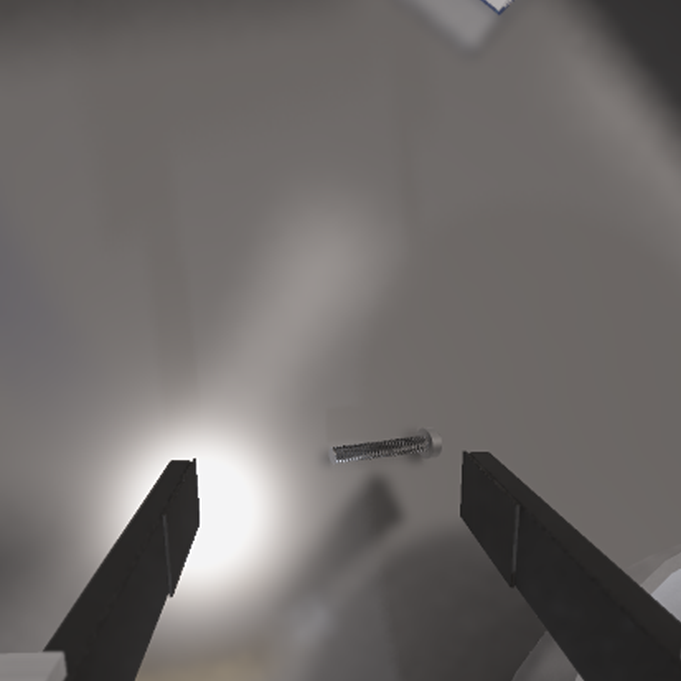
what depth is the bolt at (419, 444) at The depth is 17.3 centimetres.
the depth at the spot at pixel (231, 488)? The depth is 15.1 centimetres.
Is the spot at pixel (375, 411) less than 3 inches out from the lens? no
